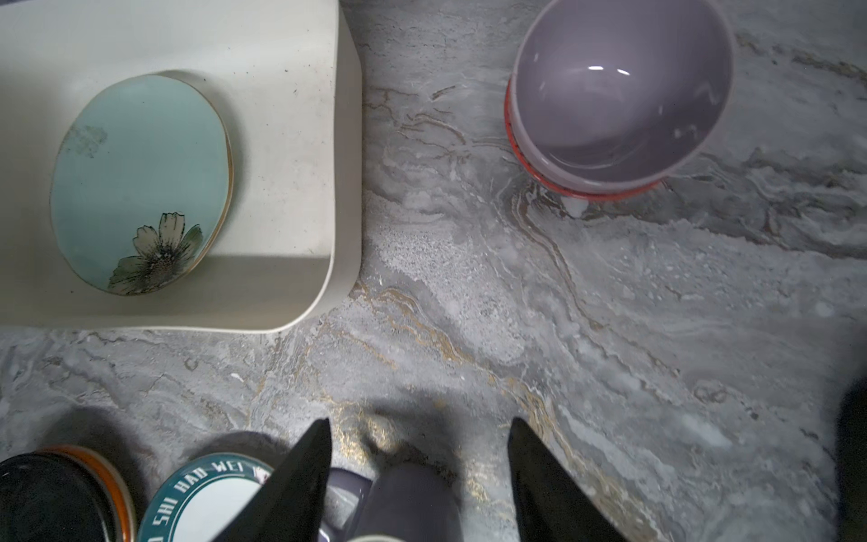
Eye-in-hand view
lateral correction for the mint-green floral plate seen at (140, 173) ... Left 28.0 centimetres
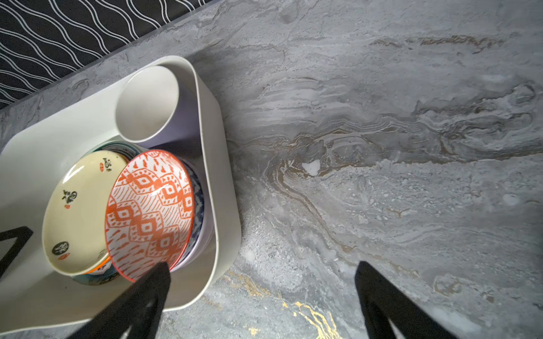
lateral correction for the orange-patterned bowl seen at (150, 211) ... Left 13.4 centimetres
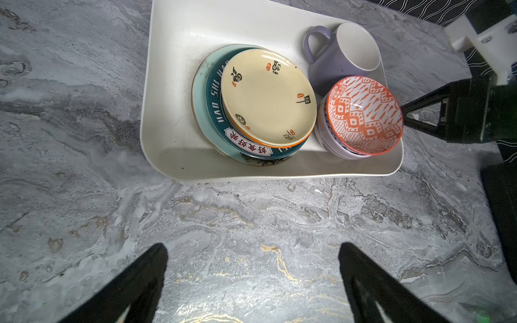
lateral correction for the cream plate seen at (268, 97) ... Right 2.5 centimetres
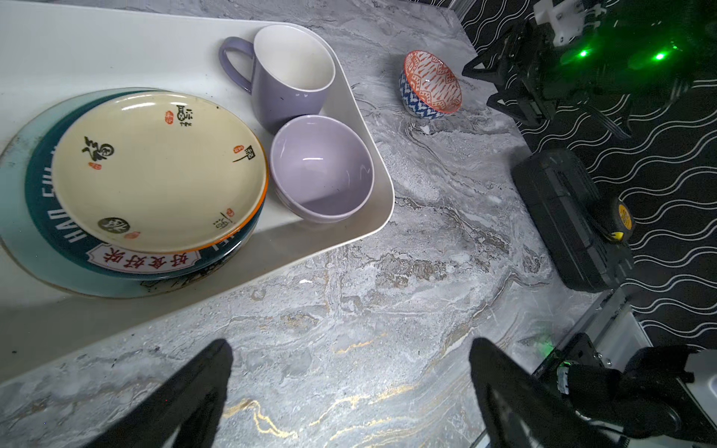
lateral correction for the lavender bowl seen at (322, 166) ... Left 3.5 centimetres
